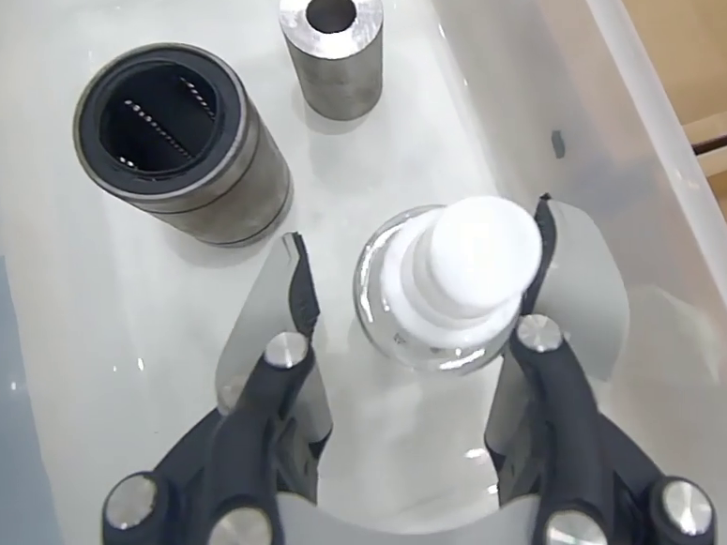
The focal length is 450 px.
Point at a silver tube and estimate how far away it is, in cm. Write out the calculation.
Location: (333, 17)
Edge pixels: (287, 44), (382, 44)
Size in the image = 382 - 287 = 95 px
True size ≈ 3.4 cm
Depth = focal length * true size / size in the image = 450 * 3.4 / 95 = 16.1 cm
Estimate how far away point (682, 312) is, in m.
0.12
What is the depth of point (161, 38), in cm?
21.2
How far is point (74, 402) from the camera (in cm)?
17.5
